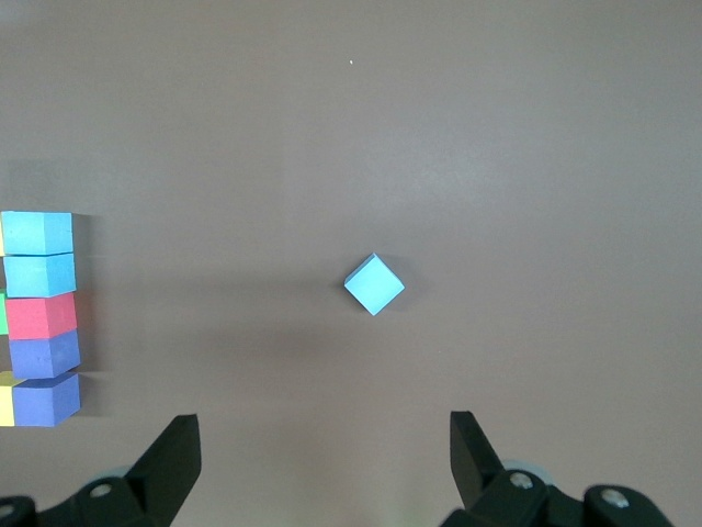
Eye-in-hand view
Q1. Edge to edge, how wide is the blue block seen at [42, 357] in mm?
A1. 58mm

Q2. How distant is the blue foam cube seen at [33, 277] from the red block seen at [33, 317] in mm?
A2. 60mm

